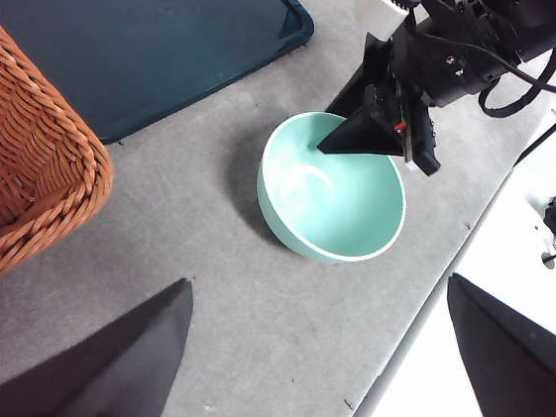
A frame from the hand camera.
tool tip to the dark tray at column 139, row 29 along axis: 0.283 m
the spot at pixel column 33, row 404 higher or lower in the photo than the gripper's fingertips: lower
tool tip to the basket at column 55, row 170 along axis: 0.138 m
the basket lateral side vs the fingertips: left
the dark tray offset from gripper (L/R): 0.149 m left
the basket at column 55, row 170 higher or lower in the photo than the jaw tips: higher
